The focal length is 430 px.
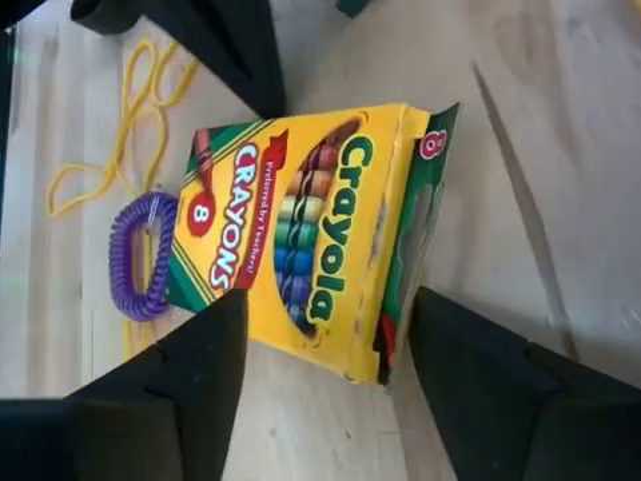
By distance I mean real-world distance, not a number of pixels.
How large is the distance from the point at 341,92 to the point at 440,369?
93 mm

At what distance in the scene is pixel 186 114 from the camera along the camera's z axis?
196mm

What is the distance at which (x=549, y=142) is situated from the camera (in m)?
0.10

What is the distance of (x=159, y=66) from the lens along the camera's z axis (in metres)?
0.21

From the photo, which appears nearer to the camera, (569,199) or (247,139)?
(569,199)

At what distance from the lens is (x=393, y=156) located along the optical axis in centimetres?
10.4

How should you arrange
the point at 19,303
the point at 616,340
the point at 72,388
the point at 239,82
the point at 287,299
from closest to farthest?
the point at 616,340
the point at 287,299
the point at 239,82
the point at 72,388
the point at 19,303

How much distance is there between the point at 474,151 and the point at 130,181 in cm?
17.2

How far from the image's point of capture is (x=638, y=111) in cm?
9.5

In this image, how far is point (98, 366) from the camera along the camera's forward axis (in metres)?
0.21

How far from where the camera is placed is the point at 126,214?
19.1 cm

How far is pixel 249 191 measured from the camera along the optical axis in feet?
0.45

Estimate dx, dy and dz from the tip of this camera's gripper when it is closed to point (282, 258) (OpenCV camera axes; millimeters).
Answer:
(-15, -13, 12)

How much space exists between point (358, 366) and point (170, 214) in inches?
4.20

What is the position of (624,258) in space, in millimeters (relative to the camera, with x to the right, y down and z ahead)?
(62, 4, 92)

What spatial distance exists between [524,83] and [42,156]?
31.4 centimetres

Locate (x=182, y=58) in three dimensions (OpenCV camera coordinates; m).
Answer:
(-0.067, -0.088, 0.206)

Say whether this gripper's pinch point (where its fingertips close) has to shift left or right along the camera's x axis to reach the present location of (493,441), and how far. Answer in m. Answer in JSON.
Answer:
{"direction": "right", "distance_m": 0.024}

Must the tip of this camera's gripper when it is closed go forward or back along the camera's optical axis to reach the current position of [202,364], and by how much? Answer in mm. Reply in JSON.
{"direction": "back", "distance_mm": 43}

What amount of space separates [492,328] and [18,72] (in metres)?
0.44

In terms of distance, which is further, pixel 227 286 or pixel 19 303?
pixel 19 303

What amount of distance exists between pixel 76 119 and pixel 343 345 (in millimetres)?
253

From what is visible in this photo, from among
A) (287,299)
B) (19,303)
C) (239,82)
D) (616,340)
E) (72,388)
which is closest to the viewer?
(616,340)

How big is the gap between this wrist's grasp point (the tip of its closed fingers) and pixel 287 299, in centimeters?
1.5

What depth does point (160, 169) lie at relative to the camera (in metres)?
0.20

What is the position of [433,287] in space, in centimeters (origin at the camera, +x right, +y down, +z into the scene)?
(2.9, 1.2, 11.6)

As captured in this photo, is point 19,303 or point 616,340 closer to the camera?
point 616,340
